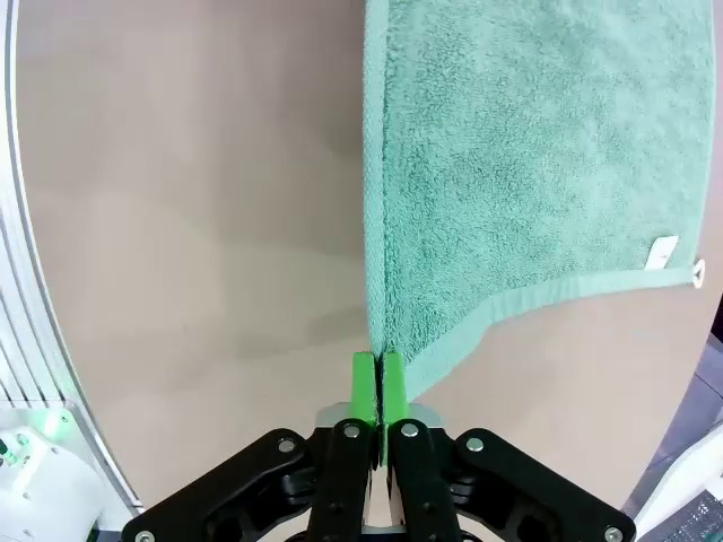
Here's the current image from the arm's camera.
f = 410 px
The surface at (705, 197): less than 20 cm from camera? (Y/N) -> N
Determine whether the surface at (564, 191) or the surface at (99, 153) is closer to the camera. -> Weighing the surface at (564, 191) against the surface at (99, 153) for camera distance, the nearer is the surface at (99, 153).
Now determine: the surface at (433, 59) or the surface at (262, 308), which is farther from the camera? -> Of the surface at (433, 59) and the surface at (262, 308), the more distant from the viewpoint is the surface at (262, 308).
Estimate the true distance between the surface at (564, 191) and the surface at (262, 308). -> Taking depth into account, the surface at (564, 191) and the surface at (262, 308) are 19.3 cm apart.
